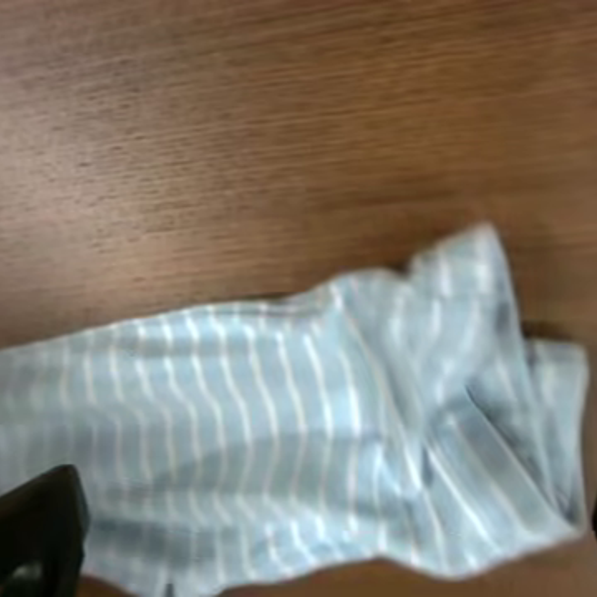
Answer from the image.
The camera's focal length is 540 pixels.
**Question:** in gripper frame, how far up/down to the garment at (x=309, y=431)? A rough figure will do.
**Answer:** You'd move 5 cm down.

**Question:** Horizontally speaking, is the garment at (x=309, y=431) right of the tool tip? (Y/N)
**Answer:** N

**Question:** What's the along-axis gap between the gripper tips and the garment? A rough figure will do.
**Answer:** 8 cm from the fingertips.

